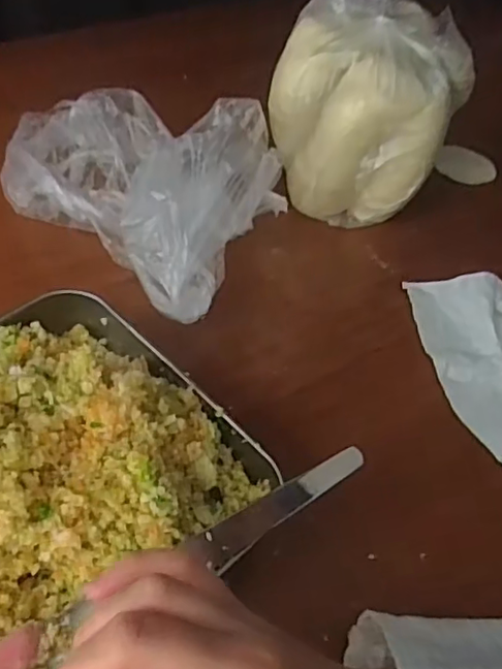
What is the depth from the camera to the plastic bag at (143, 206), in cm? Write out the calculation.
Opposite edges: (7, 202), (287, 202)
Actual size parallel to the image plane ~ 20.4 cm
Size in the image = 287 - 7 = 280 px
Focal length ~ 610 px
Depth = focal length * actual size / size in the image = 610 * 20.4 / 280 = 44.4 cm
